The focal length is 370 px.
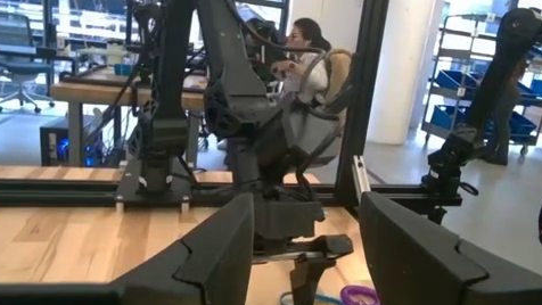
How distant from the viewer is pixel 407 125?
13.988ft

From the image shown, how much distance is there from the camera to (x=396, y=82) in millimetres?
4129

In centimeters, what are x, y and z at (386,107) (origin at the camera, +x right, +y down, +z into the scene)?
(133.0, -51.9, 420.6)

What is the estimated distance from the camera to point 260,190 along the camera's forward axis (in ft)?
1.264

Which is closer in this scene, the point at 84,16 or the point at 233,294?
the point at 233,294

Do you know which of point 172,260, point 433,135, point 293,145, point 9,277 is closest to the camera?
point 172,260

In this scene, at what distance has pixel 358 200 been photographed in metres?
0.695

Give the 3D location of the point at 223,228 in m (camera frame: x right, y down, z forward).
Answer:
(-0.010, 0.016, 0.080)

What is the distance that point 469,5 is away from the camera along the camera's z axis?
14.773 feet

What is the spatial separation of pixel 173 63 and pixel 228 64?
0.558 ft

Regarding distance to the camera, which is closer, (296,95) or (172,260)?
(172,260)

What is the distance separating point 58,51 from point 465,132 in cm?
407.1

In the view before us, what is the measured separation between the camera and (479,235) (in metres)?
2.519

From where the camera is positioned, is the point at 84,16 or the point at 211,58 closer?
the point at 211,58

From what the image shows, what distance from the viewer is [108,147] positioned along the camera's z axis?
2.719 meters

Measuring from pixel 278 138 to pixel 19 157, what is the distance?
3.301 metres

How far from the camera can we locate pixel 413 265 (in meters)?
0.074

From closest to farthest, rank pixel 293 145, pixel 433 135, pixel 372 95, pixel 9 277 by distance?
pixel 293 145
pixel 9 277
pixel 372 95
pixel 433 135

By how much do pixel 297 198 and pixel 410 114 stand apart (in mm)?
4210

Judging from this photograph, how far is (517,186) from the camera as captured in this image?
362.6 cm

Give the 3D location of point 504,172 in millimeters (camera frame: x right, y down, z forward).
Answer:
(2606, 221, 4032)

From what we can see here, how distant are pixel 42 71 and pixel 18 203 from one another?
12.485 ft

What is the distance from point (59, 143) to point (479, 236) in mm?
2847
